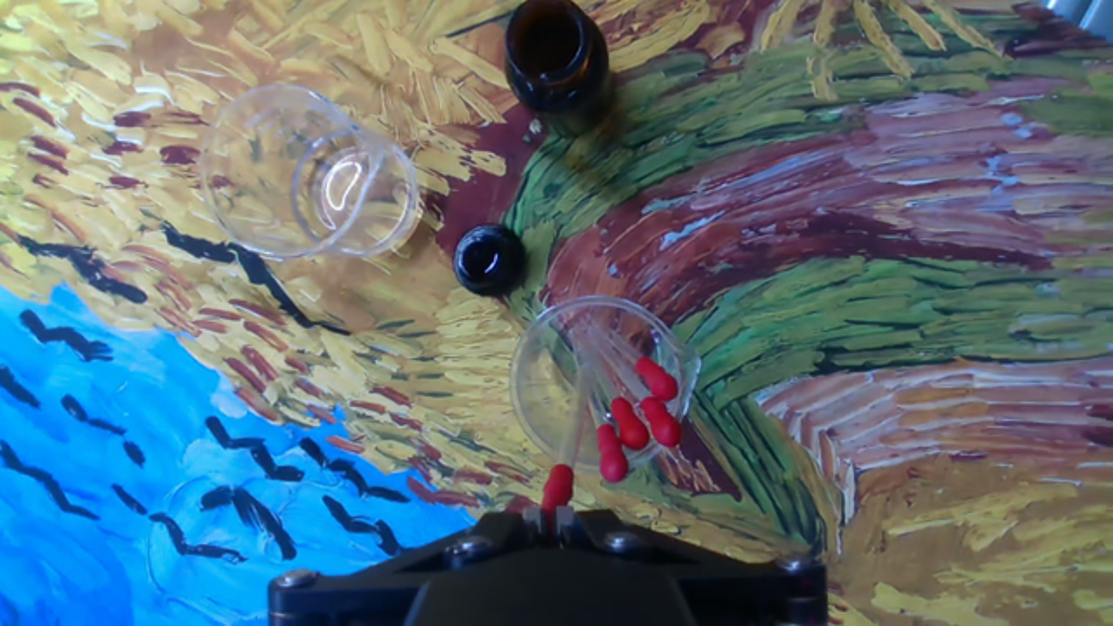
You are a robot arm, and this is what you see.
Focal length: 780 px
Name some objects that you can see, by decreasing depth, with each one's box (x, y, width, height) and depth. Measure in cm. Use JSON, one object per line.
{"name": "clear plastic cup", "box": [200, 85, 219, 172], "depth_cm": 49.7}
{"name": "clear plastic cup", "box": [510, 296, 191, 177], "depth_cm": 48.2}
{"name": "black bottle cap", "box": [454, 224, 71, 73], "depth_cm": 47.0}
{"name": "brown glass bottle", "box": [506, 0, 108, 134], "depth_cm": 39.1}

